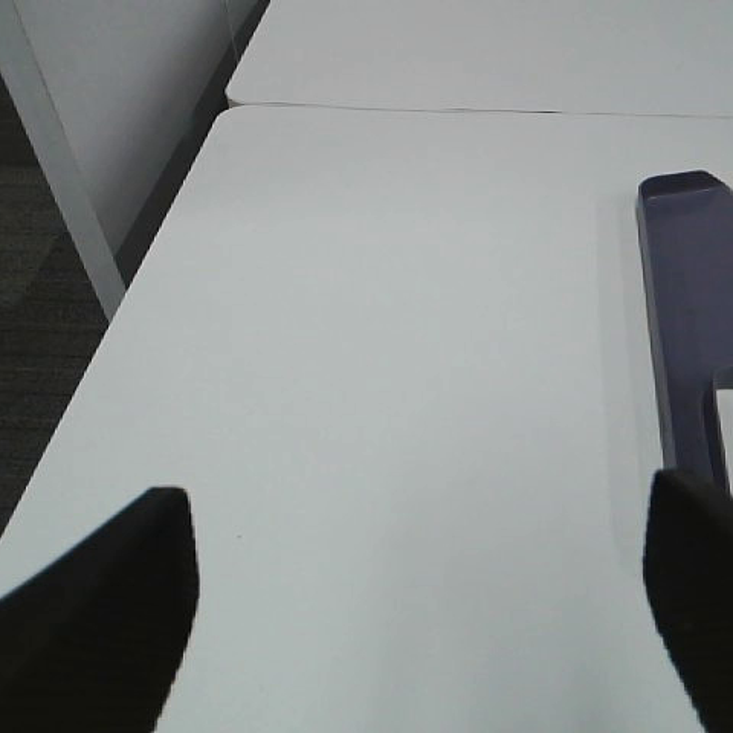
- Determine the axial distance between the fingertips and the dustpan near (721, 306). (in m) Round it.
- 0.37m.
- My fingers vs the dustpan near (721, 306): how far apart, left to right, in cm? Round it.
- 21cm to the right.
